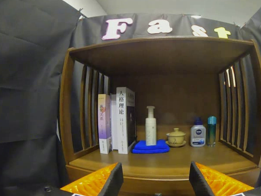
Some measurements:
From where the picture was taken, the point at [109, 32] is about 129.4 centimeters away.
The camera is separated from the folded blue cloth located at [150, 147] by 47.6 centimeters.
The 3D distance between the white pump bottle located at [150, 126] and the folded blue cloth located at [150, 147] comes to 9.9 centimeters.
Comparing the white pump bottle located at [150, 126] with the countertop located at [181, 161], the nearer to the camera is the countertop.
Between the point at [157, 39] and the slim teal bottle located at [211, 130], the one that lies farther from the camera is the slim teal bottle located at [211, 130].
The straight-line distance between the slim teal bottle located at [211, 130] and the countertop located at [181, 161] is 22.4 centimeters.
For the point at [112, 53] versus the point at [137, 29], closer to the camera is the point at [112, 53].
